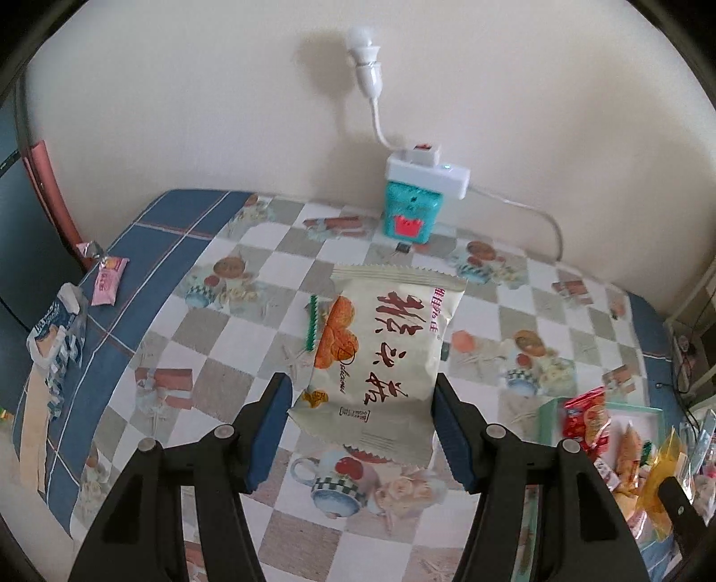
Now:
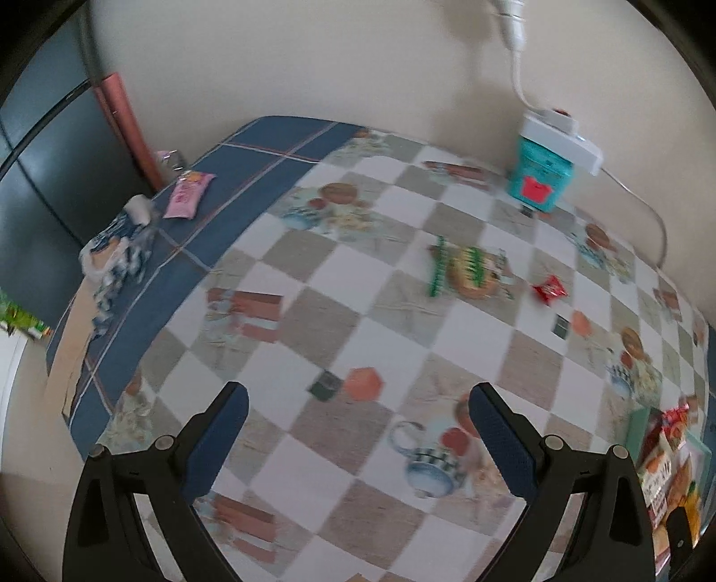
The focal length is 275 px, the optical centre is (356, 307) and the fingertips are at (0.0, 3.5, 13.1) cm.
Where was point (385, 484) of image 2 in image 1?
[299, 511]
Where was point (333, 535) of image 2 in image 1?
[270, 559]
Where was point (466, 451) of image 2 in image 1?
[361, 475]
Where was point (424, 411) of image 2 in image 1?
[316, 447]
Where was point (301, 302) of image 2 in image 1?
[206, 372]
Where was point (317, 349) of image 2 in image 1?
[223, 410]
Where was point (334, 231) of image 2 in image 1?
[227, 305]
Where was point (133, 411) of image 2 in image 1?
[96, 480]
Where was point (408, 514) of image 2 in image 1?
[325, 533]
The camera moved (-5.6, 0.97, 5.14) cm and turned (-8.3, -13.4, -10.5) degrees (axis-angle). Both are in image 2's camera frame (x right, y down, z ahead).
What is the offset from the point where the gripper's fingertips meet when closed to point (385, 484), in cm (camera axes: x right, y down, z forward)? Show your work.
Match in image 1: (299, 511)
Lens distortion: too large to triangulate
Depth ≈ 18.1 cm
Right of the camera ≈ 2.3 cm
Down from the camera ≈ 13.7 cm
Offset = (right, down, depth) - fingertips = (2.3, 13.7, 18.1) - (0.0, 3.5, 13.1) = (2.3, 10.2, 5.0) cm
Between the fingers? no
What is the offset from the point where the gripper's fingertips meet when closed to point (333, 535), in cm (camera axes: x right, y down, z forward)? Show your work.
Match in image 1: (270, 559)
Lens distortion: too large to triangulate
Depth ≈ 16.1 cm
Right of the camera ≈ -1.8 cm
Down from the camera ≈ 17.9 cm
Offset = (right, down, depth) - fingertips = (-1.8, 17.9, 16.1) - (0.0, 3.5, 13.1) = (-1.8, 14.4, 3.0) cm
Between the fingers? no
